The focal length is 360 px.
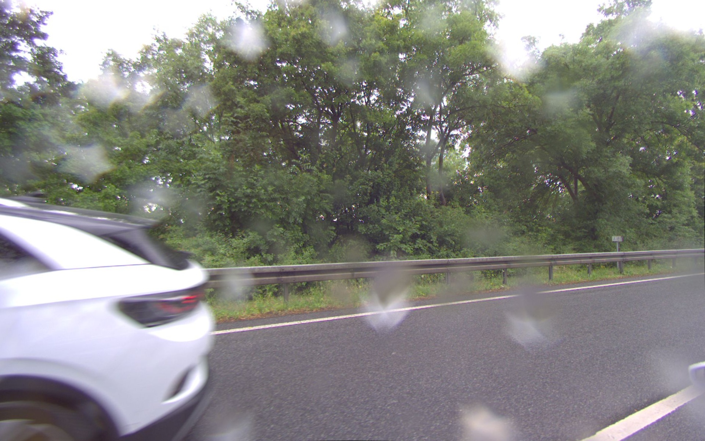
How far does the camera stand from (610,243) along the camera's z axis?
16119 millimetres

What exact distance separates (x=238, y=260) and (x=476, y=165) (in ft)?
58.8

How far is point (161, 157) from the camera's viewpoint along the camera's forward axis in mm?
11354

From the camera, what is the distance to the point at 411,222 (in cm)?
1108

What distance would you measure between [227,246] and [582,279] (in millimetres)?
10987

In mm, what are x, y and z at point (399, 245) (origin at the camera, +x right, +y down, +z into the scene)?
(1256, 595, 10194)

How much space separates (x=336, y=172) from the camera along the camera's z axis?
1182cm

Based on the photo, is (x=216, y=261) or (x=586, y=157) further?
(x=586, y=157)

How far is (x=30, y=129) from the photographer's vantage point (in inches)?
331

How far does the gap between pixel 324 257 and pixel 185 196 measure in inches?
160

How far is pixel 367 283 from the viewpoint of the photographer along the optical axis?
951 centimetres

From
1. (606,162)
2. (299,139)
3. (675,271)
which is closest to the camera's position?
(299,139)

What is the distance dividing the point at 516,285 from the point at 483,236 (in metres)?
2.89

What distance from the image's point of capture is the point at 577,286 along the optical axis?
9.13m

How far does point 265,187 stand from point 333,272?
3.30m

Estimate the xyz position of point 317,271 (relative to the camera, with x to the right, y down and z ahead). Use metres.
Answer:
(-0.71, 0.88, 6.84)

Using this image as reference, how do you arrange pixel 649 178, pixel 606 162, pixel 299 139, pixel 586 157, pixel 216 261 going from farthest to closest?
pixel 649 178
pixel 586 157
pixel 606 162
pixel 299 139
pixel 216 261

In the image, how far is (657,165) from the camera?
62.3ft

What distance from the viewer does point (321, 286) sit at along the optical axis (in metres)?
8.57

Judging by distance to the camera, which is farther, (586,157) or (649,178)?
(649,178)

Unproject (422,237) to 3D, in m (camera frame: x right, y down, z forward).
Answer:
(2.19, 0.46, 11.76)

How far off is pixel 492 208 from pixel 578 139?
3841 mm

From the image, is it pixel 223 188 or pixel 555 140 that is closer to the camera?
pixel 223 188
